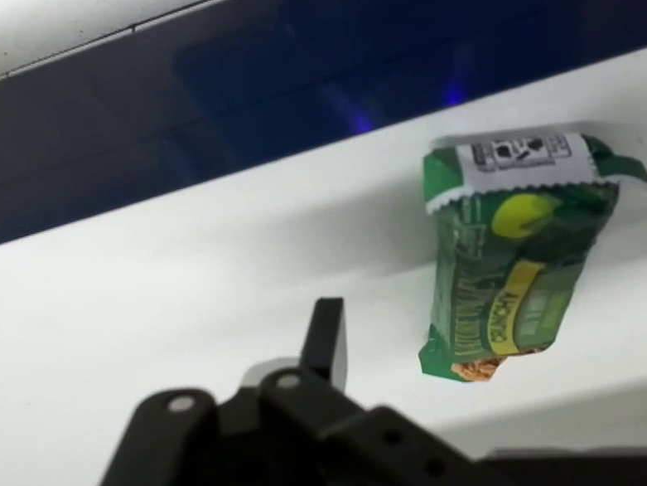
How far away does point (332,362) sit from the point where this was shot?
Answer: About 4.8 in.
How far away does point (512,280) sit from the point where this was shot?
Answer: About 6.2 in.
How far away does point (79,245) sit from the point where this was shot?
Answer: About 6.7 in.
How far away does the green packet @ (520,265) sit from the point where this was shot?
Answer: About 6.0 in.
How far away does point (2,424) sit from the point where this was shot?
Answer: About 10.5 in.
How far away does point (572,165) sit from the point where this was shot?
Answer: About 5.2 in.
